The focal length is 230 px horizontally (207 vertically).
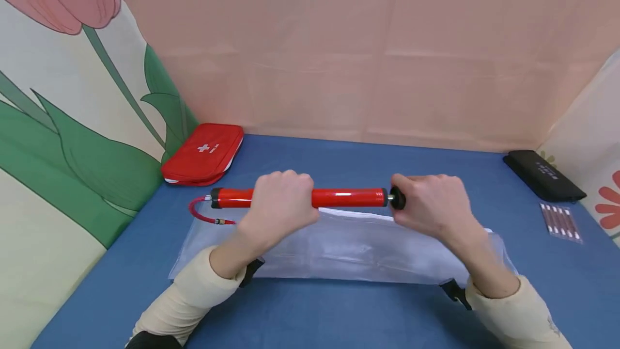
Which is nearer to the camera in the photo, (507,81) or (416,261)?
(416,261)

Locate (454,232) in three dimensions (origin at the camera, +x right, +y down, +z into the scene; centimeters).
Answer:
(17.0, 7.9, 27.9)

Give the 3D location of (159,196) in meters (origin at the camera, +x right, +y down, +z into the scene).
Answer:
(-0.368, 0.058, 0.548)

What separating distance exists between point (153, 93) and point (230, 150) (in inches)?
8.75

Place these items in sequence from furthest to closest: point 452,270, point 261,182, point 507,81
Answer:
point 507,81
point 452,270
point 261,182

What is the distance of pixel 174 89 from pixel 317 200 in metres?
0.538

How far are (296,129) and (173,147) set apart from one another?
0.339 metres

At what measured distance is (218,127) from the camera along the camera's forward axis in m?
0.691

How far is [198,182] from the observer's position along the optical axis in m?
0.558

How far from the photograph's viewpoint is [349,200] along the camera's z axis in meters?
0.321

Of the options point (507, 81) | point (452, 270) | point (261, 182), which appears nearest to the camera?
point (261, 182)

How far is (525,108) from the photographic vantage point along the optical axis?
57.2cm

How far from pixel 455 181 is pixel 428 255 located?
0.179 metres

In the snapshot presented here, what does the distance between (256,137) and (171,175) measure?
0.870ft

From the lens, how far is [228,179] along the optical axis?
0.584 meters

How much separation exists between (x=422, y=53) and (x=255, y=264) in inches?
22.19

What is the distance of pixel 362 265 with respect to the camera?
15.25 inches

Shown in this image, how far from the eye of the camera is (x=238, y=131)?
0.677 metres

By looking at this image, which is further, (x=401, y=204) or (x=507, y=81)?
(x=507, y=81)

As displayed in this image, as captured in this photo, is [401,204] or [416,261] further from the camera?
[416,261]

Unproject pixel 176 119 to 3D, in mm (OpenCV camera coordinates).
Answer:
(-368, -163, 614)

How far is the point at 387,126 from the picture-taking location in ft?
2.104

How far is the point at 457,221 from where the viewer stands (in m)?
0.280
